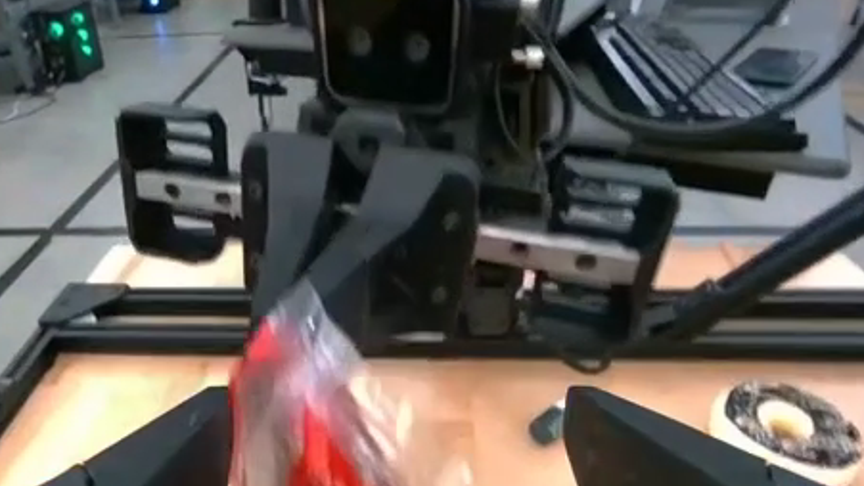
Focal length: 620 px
Relative to the gripper, how far over to the left or right is the red popcorn packet at [349, 485]? Answer: It comes to 9 millimeters left.
What vertical correction in the tool frame aligns the tool tip with the red popcorn packet at [349, 485]? Answer: Should be 7 millimeters down.
